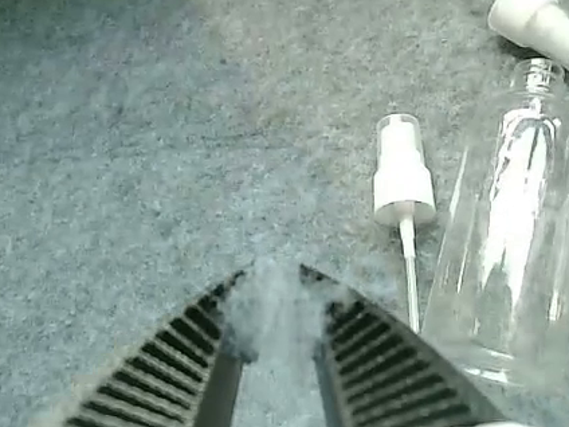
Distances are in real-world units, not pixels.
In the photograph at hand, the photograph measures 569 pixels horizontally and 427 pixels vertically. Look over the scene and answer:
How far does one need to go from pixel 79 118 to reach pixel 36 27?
0.100 metres

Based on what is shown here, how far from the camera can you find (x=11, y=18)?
0.412 metres

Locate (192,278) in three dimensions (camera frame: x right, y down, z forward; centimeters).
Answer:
(-3.9, 2.8, 26.1)

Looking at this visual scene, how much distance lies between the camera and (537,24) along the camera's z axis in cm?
23.2

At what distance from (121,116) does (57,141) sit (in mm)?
42

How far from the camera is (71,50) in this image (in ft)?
1.218

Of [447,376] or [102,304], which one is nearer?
[447,376]

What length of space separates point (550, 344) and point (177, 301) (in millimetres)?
145

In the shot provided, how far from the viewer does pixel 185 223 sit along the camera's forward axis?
0.275 m

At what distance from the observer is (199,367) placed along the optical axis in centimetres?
10.2

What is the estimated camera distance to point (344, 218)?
0.250 m

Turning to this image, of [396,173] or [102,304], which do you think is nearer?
[396,173]

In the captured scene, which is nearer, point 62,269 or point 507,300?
point 507,300

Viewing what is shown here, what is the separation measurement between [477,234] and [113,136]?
19.7 cm

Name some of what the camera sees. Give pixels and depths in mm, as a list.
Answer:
- table [62, 63]: 369 mm

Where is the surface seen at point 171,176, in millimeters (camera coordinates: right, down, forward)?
(-55, -18, 292)

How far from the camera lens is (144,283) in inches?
10.64

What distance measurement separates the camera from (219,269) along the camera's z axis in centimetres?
25.7
